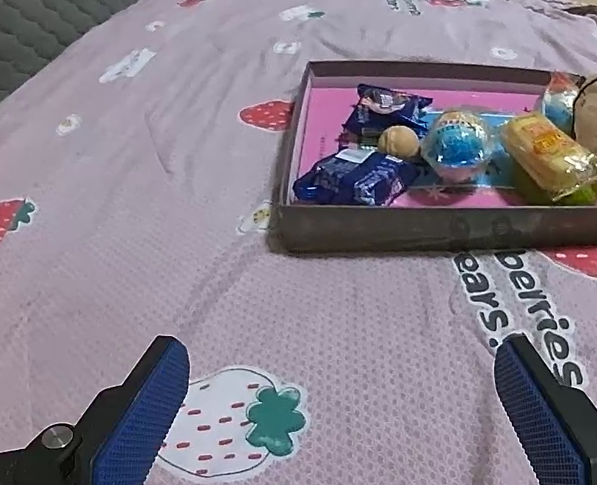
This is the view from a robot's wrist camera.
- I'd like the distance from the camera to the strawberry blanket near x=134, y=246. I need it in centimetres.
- Roughly 29.2 cm from the viewpoint.
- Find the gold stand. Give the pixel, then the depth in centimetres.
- This photo doesn't show any gold stand.
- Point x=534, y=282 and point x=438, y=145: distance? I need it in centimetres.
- Looks like 11.4 cm.
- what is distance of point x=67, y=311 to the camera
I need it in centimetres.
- About 24.9 cm from the camera.
